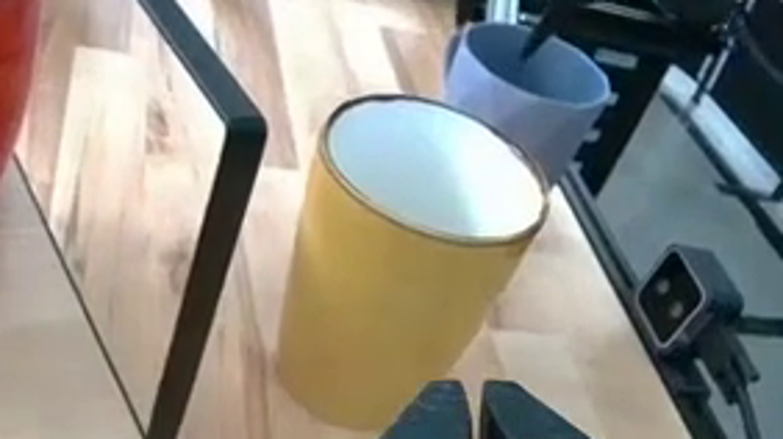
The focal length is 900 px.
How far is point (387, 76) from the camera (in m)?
0.655
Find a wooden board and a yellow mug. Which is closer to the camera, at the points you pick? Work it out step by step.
Wooden board: at (323, 37), depth ~ 67.3 cm
Yellow mug: at (428, 193), depth ~ 34.9 cm
Depths: 34.9 < 67.3
Answer: yellow mug
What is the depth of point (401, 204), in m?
0.340
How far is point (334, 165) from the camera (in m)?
0.329
